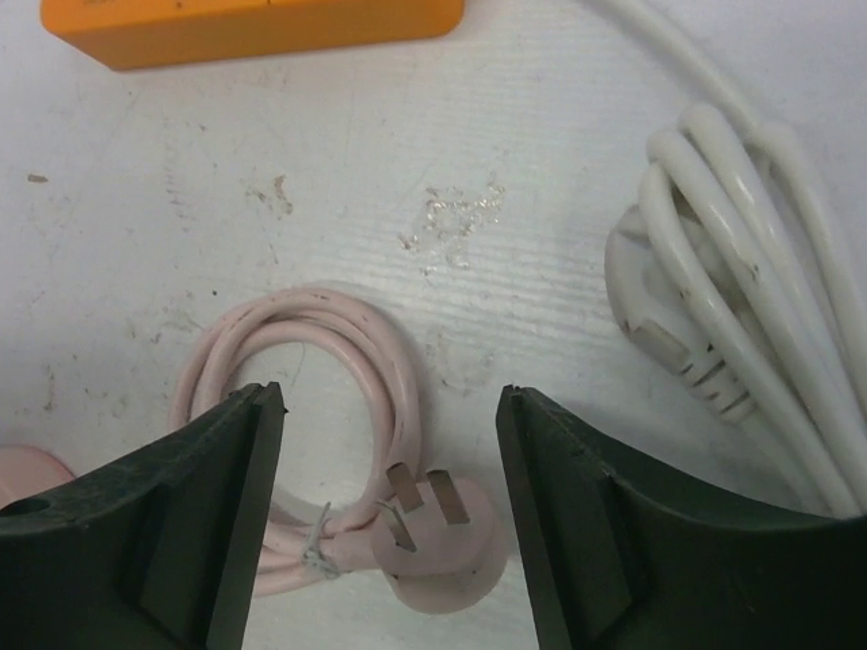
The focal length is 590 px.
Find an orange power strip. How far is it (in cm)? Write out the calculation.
Location: (130, 33)
Edges: (57, 35), (436, 35)
Span in pixels = 436 - 57 = 379 px
Actual span ≈ 13.9 cm
Depth = focal length × actual span / span in pixels = 590 × 13.9 / 379 = 21.6 cm
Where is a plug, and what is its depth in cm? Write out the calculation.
Location: (438, 534)
Edges: (428, 612), (450, 474)
Span in pixels = √((450 - 428)² + (612 - 474)²) = 140 px
Actual span ≈ 3.6 cm
Depth = focal length × actual span / span in pixels = 590 × 3.6 / 140 = 15.2 cm
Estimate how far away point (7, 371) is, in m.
0.259
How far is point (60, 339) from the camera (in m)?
0.249
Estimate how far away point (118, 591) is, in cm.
6.5
